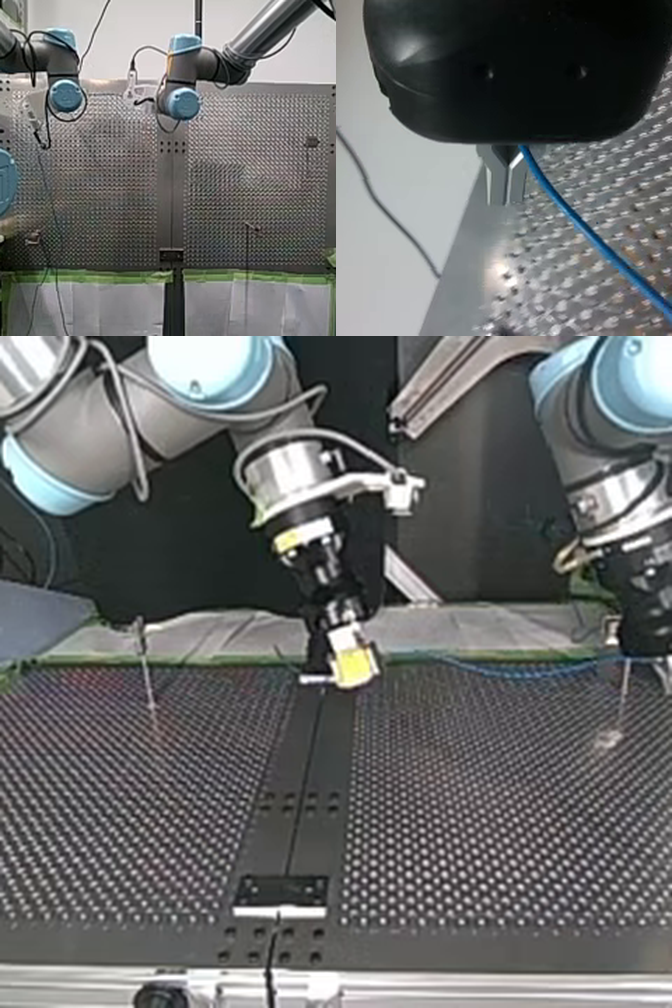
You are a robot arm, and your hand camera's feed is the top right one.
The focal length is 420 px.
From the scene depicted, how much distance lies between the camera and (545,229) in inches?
15.14

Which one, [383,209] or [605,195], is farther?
[383,209]

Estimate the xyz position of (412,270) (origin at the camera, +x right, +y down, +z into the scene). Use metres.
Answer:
(-0.242, 0.273, 1.104)

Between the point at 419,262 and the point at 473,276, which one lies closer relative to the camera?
the point at 473,276

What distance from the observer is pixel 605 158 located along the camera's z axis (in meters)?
0.400

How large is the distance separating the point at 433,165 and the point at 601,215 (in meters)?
0.874

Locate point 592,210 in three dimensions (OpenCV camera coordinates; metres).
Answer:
(0.078, 0.038, 0.381)

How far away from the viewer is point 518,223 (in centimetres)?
39.3

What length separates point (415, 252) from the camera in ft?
3.689

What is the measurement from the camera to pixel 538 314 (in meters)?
0.353

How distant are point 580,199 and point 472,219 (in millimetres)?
103

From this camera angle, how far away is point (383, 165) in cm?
126.3

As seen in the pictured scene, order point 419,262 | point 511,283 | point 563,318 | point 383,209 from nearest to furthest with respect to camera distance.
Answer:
1. point 563,318
2. point 511,283
3. point 419,262
4. point 383,209

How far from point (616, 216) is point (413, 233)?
847mm

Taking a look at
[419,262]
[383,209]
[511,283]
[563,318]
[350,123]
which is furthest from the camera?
[350,123]

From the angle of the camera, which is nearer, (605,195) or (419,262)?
(605,195)

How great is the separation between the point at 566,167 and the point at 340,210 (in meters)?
1.019

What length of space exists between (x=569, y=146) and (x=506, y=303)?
158 mm

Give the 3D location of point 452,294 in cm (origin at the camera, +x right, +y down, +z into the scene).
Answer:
(-4.6, 11.4, 37.9)

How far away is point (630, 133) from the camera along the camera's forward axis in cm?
40.6

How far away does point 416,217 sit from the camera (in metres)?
1.151

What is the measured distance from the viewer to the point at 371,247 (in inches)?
45.99

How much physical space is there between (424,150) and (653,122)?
2.981 feet
